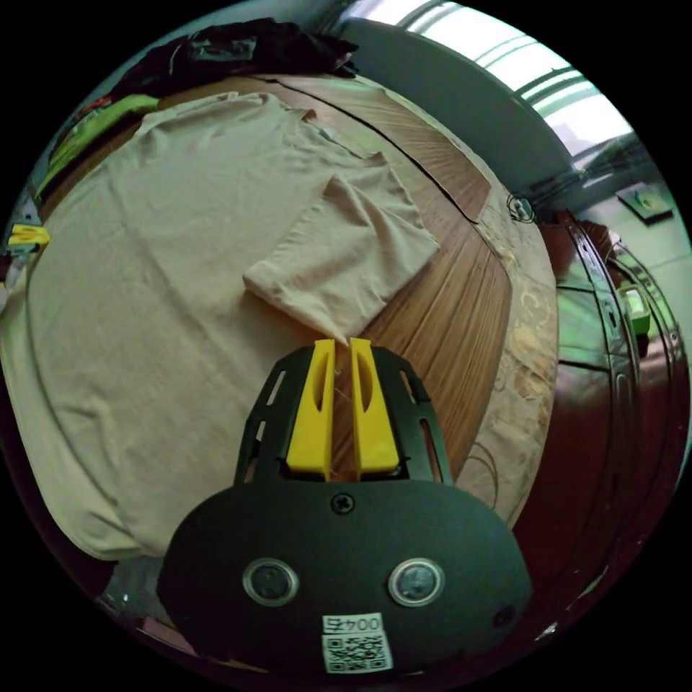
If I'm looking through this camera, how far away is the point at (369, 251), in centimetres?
20.2 cm.
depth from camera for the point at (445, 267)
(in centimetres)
26.6 cm.
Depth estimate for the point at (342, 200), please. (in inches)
7.7 in.
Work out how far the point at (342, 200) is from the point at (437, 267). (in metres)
0.159 m.
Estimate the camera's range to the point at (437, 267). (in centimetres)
25.7 cm.
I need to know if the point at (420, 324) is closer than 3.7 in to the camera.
Nope.
